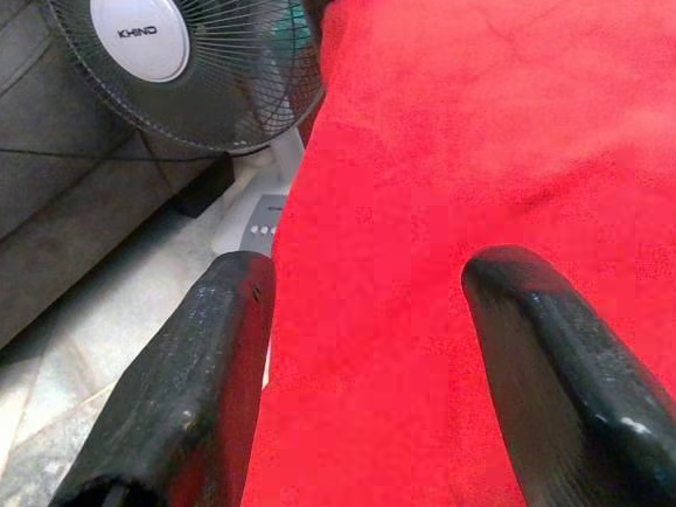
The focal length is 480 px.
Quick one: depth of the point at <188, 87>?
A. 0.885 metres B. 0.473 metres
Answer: B
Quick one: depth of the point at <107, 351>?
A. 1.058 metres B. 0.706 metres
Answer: B
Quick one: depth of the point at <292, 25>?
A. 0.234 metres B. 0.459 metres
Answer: B
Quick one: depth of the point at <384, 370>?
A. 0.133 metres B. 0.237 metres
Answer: B
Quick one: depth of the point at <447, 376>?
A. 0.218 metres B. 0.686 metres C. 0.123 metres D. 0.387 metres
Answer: A
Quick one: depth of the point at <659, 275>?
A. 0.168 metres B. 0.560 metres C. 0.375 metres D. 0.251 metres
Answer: A
